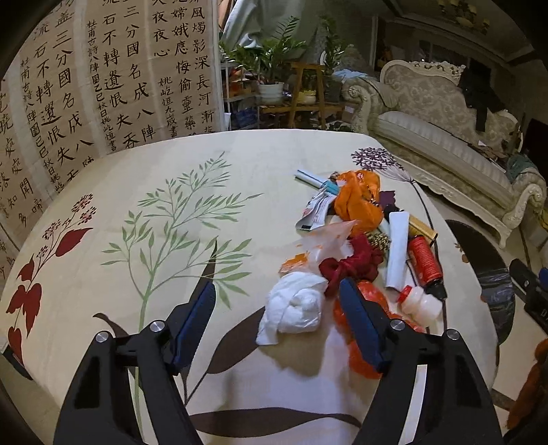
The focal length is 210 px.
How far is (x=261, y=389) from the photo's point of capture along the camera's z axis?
11.4 centimetres

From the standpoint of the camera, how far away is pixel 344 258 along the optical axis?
0.17 metres

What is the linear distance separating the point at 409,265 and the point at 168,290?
0.773ft

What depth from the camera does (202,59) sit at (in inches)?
27.51

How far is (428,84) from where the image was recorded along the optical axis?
122.1 cm

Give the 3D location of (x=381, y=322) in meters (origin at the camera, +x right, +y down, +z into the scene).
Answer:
(0.043, 0.038, 0.072)

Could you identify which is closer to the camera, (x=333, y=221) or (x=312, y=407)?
(x=312, y=407)

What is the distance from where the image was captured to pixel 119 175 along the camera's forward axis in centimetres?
31.9

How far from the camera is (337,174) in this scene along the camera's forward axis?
274 millimetres

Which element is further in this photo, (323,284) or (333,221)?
(333,221)

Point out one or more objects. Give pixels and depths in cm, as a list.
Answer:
- white tube [397, 250]: 17.6 cm
- floral tablecloth [136, 212]: 23.8 cm
- crumpled white tissue [298, 308]: 12.4 cm
- small white bottle [419, 303]: 13.4 cm
- red tube [424, 262]: 16.3 cm
- red bag [352, 262]: 15.9 cm

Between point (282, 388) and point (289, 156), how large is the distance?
32.2 cm

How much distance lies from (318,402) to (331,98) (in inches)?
57.99

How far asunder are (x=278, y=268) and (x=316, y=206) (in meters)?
0.09

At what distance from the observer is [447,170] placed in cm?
110.1

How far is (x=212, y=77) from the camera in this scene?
79.9 centimetres

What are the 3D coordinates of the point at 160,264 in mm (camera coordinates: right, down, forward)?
(-116, 34, 185)

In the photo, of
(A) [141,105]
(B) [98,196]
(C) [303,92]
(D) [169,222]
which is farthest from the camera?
(C) [303,92]
